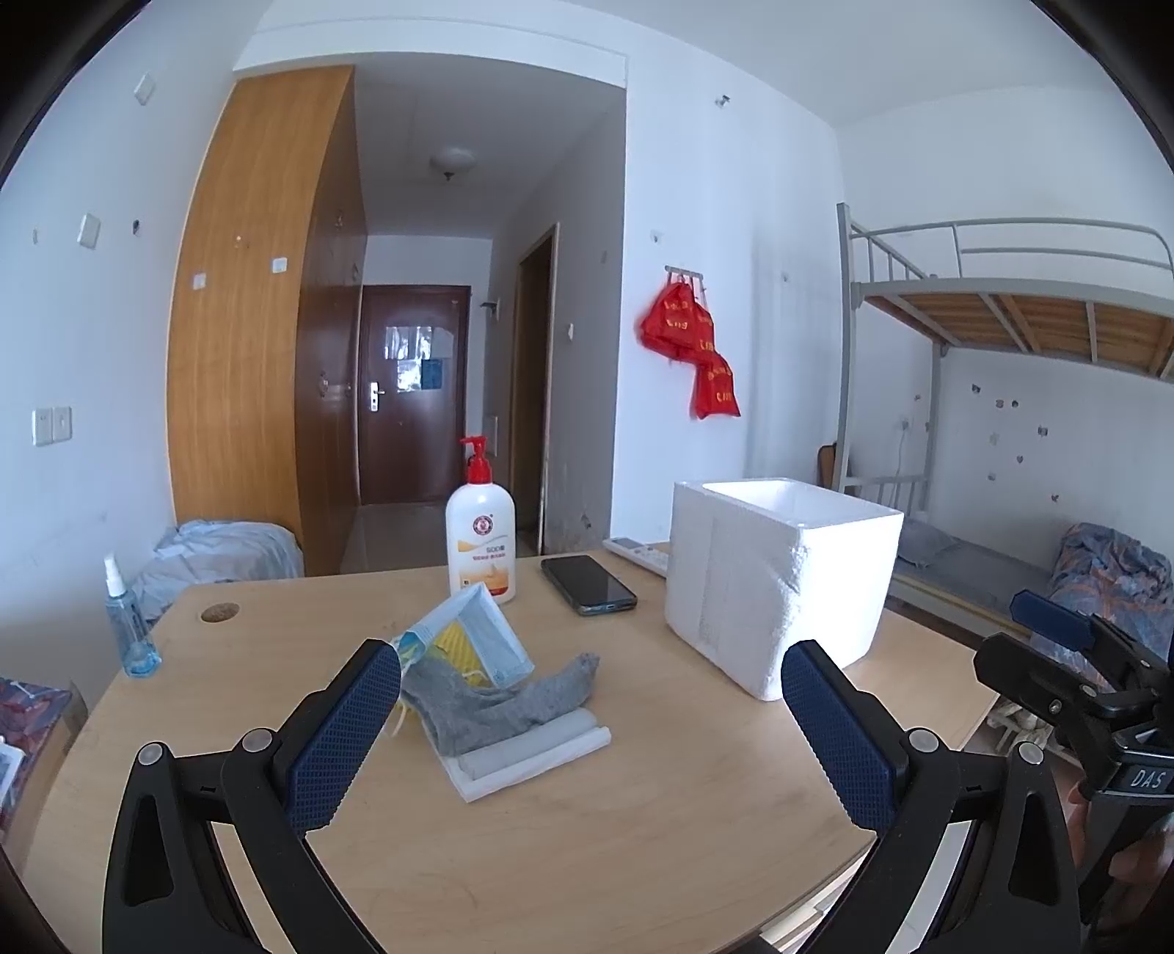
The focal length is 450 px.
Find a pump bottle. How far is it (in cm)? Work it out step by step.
Location: (482, 544)
Endpoints: (445, 520), (515, 519)
Size in pixels = √((515 - 445)² + (520 - 519)²) = 70 px
Actual size ≈ 8.0 cm
Depth = focal length × actual size / size in pixels = 450 × 8.0 / 70 = 51.4 cm
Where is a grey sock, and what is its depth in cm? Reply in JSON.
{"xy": [507, 703], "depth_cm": 31.3}
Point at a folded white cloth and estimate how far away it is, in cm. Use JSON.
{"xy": [536, 756], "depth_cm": 27.6}
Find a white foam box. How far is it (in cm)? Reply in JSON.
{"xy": [778, 580], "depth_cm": 32.9}
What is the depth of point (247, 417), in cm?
129.0
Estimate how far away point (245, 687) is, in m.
0.30
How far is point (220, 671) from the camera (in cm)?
31.4
